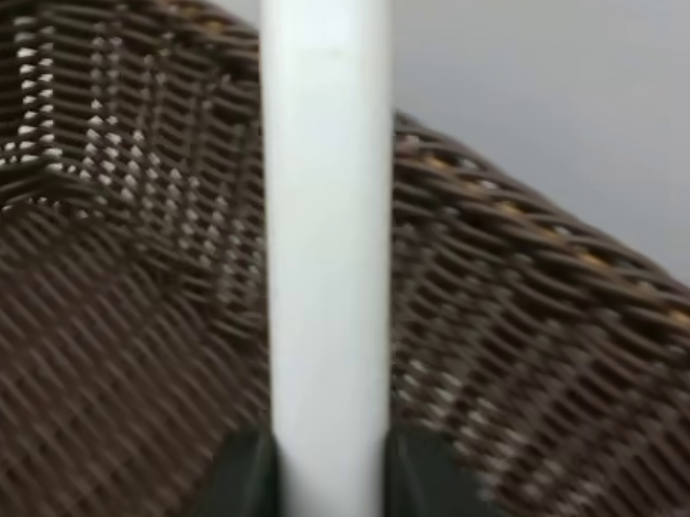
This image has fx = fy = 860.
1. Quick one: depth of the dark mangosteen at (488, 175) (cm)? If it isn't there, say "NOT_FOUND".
NOT_FOUND
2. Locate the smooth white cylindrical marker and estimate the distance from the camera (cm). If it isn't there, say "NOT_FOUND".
(325, 263), 10.1 centimetres
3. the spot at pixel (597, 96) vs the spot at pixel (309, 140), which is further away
the spot at pixel (597, 96)
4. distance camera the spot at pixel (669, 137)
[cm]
35.1 centimetres
